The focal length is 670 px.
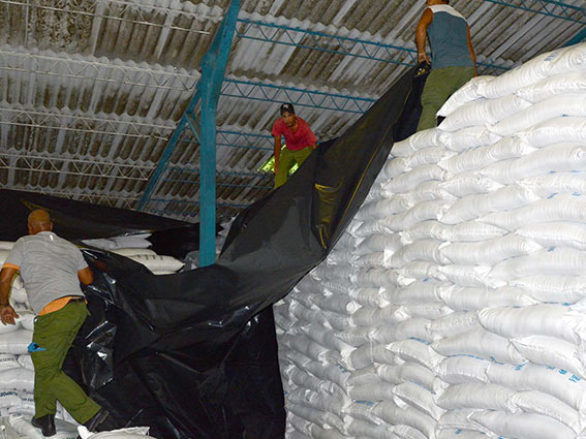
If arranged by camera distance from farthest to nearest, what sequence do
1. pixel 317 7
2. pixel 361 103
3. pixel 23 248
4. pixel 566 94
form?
pixel 361 103 > pixel 317 7 > pixel 23 248 > pixel 566 94

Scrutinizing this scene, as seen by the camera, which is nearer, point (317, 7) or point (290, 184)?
point (290, 184)

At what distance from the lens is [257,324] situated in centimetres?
497

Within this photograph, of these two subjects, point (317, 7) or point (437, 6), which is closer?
point (437, 6)

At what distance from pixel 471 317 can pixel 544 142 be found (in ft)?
2.80

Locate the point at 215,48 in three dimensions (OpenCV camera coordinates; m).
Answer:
(-0.80, -1.76, 6.89)

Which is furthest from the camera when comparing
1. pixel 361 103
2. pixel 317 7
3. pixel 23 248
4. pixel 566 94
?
pixel 361 103

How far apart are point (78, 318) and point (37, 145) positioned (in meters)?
5.72

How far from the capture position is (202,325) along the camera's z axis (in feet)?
14.0

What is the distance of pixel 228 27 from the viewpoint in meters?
6.35

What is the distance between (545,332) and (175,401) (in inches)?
105

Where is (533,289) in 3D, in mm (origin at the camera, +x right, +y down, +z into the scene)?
(975, 285, 2754)

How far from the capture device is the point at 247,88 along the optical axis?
312 inches

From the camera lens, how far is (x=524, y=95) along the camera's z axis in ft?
9.93

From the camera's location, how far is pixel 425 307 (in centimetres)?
350

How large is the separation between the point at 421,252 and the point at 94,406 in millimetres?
2077

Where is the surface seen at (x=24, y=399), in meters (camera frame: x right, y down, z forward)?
(-1.80, 1.20, 4.44)

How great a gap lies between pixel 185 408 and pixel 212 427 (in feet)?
0.82

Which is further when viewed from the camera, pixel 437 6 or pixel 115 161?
pixel 115 161

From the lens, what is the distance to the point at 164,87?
7.51 meters

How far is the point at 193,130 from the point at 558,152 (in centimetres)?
555

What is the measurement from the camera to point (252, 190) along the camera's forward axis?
1113cm

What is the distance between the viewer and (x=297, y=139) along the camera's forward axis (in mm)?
6545
